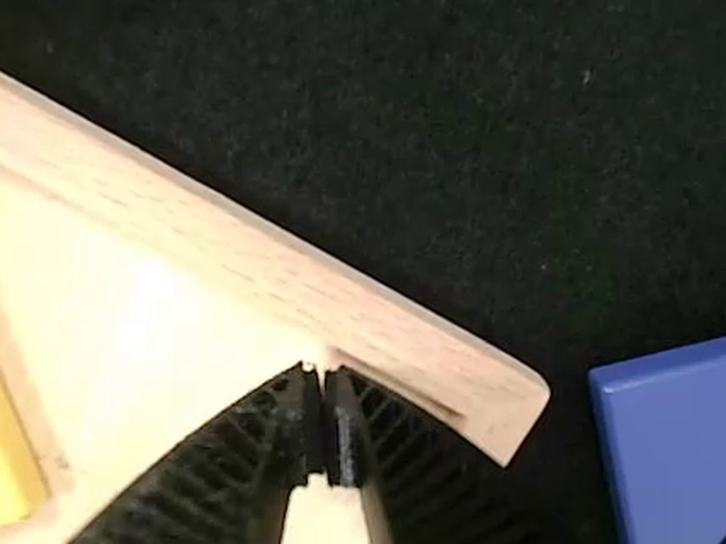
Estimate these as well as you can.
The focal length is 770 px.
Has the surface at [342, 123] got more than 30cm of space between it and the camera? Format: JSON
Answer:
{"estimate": false}
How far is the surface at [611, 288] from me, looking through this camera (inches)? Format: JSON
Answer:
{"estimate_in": 5.0}
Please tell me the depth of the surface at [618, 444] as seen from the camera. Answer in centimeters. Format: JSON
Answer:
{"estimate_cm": 12.4}
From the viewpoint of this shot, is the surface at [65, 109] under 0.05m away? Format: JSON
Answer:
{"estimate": false}
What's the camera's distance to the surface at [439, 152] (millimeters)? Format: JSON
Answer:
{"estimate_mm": 120}
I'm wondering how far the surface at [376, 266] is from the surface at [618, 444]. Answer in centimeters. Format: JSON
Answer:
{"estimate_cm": 4.9}
